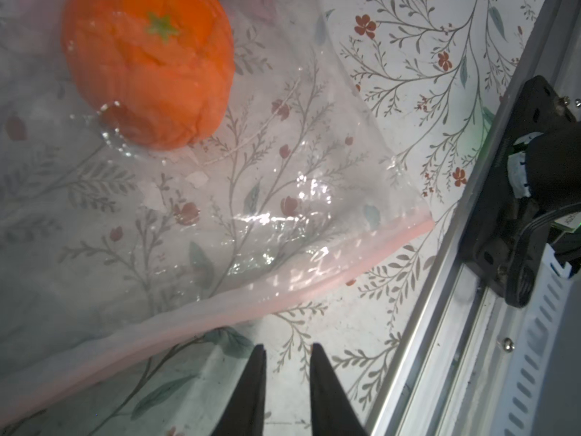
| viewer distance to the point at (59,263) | 11 cm. |
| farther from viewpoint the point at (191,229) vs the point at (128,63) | The point at (191,229). |
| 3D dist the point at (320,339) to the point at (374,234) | 7 cm. |
